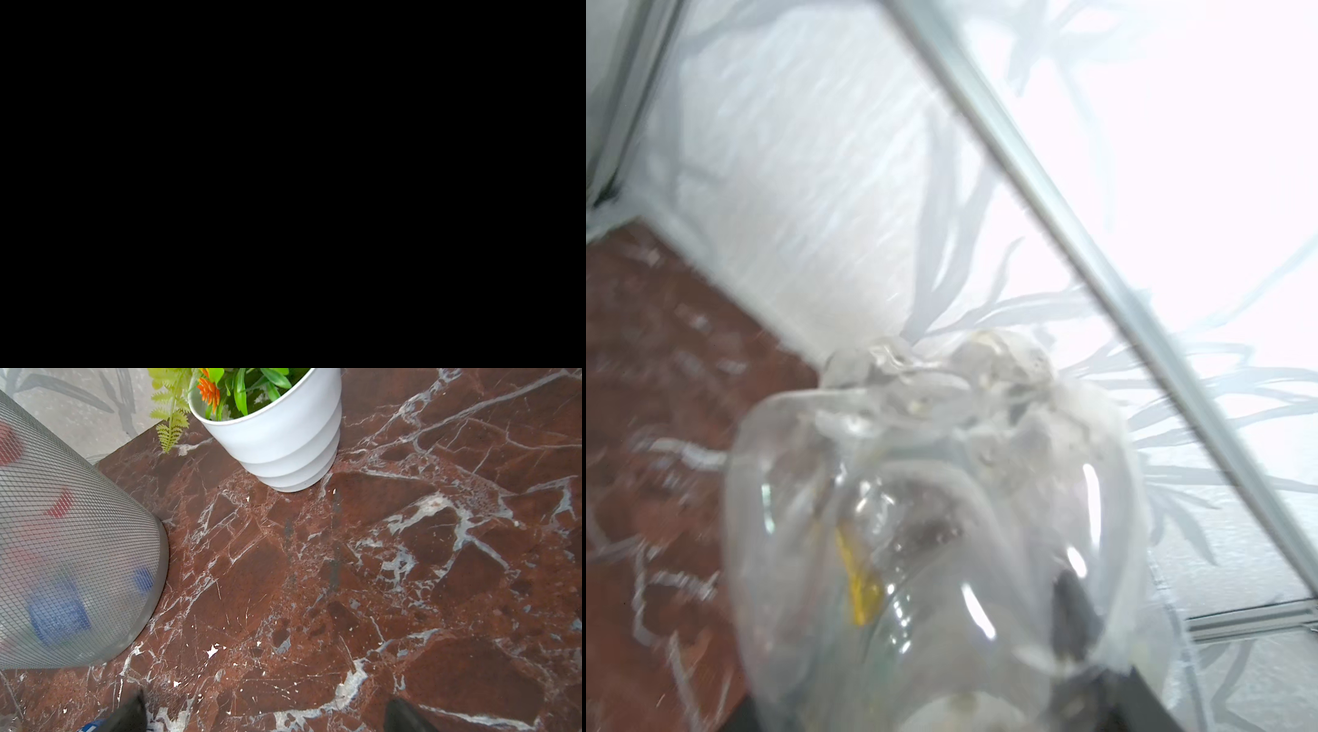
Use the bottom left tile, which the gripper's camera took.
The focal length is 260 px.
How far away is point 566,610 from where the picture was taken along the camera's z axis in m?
0.19

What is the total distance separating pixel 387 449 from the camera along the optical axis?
0.28 metres

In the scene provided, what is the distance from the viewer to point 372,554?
24.1 cm

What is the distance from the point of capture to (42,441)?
0.21m

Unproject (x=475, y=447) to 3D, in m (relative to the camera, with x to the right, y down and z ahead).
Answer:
(0.156, -0.081, 0.249)

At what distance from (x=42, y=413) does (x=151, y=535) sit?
361 mm

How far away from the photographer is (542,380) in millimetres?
253

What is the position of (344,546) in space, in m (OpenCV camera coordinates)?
(0.048, -0.003, 0.253)

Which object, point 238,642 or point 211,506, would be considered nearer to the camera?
point 238,642

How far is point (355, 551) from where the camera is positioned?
24.7 centimetres

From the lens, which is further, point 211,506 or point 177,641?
point 211,506

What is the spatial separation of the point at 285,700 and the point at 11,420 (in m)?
0.31

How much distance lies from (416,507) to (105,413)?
0.53m

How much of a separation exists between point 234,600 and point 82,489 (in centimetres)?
17.6

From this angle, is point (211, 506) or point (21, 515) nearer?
point (21, 515)

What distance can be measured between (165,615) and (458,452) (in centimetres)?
33.0

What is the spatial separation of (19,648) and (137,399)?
0.41 meters

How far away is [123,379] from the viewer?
16.41 inches

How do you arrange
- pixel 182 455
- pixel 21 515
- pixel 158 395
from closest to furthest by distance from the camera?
1. pixel 21 515
2. pixel 158 395
3. pixel 182 455

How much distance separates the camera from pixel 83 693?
288 millimetres

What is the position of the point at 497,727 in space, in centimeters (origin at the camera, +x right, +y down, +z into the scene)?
(12.5, 10.2, 17.5)

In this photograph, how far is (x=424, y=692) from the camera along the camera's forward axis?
0.19 m

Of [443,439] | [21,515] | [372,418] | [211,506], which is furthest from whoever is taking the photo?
[211,506]
